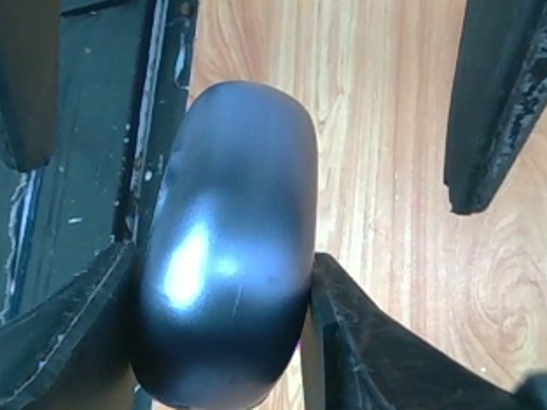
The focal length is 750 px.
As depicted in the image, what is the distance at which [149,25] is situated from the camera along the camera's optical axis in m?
0.444

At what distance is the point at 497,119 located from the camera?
102 millimetres

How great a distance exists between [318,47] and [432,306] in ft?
0.475

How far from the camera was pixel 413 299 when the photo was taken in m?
0.317

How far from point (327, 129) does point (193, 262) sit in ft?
0.839

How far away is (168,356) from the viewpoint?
0.114m

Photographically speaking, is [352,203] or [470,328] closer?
[470,328]

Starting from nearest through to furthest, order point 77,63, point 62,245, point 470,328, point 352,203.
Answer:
1. point 470,328
2. point 352,203
3. point 62,245
4. point 77,63

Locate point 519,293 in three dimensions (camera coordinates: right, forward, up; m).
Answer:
(0.097, 0.299, -0.035)

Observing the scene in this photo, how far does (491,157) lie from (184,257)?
0.047 m

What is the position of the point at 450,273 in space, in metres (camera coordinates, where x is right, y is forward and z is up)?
(0.073, 0.314, -0.028)

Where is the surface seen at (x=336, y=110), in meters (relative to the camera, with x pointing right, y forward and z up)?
(0.030, 0.363, 0.046)

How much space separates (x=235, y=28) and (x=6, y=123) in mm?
314

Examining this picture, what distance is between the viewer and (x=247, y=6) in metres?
0.410

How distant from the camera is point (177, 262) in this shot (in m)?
0.114

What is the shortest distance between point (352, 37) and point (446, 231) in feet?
0.371

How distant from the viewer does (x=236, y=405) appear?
0.121 m

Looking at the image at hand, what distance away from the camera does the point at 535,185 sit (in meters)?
0.309

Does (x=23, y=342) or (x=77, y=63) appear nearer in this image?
(x=23, y=342)

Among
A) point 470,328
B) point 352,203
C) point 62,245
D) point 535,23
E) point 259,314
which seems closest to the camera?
point 535,23

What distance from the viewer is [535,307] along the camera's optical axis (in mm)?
295

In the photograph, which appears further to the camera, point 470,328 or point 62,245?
point 62,245
